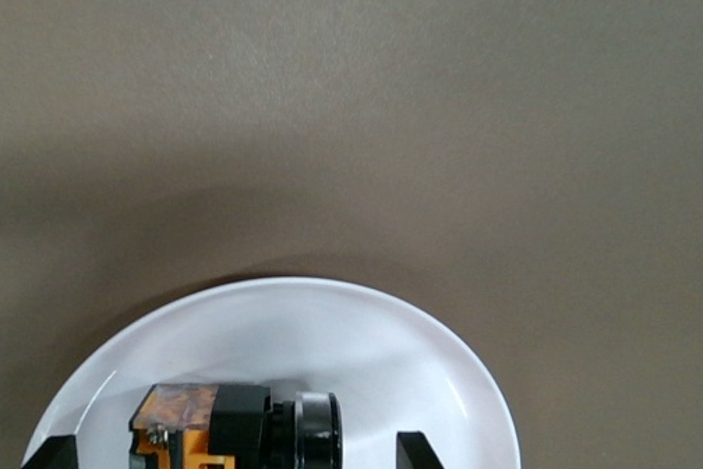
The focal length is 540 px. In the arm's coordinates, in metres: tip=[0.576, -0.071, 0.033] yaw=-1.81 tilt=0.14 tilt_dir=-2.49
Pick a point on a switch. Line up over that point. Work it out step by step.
Switch: pixel (228, 447)
Where the gripper would land: (235, 432)
Gap right in the image ≈ -0.002 m
Gap up in the image ≈ -0.004 m
Image right, in the arm's axes = (cos(yaw), sin(yaw)) = (cos(-1.81), sin(-1.81)) = (-0.237, -0.972)
Image up, in the arm's axes = (-sin(yaw), cos(yaw)) = (0.972, -0.237)
Move = gap right * image right + gap up * image up = -0.002 * (-0.237, -0.972) + (-0.004) * (0.972, -0.237) = (-0.003, 0.003) m
New position = tip + move = (0.576, -0.071) + (-0.003, 0.003) = (0.573, -0.068) m
Length of the move = sqrt((-0.003)^2 + 0.003^2) = 0.004 m
Lined up to begin with (within 0.02 m)? 0.004 < 0.02, so yes
